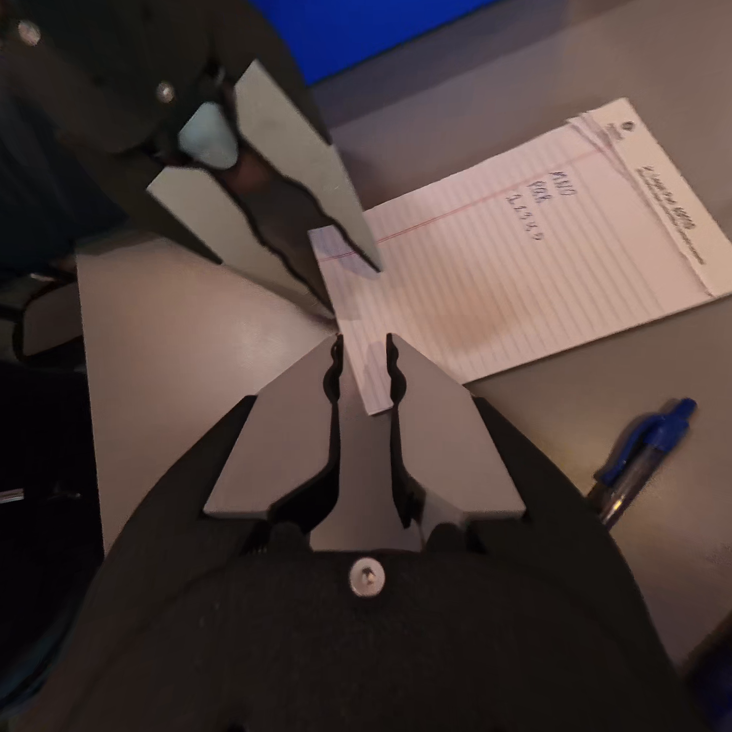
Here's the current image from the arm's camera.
lens-to-spot at 68,357 distance:
18.9 inches
the spot at 168,164 camera depth:
5.4 inches
sensor-to-spot at 445,337 distance:
7.1 inches
the spot at 371,209 z-depth:
8.2 inches
measured distance the spot at 68,357 to the spot at 140,329:
15.1 inches
the spot at 140,329 camera depth:
9.2 inches
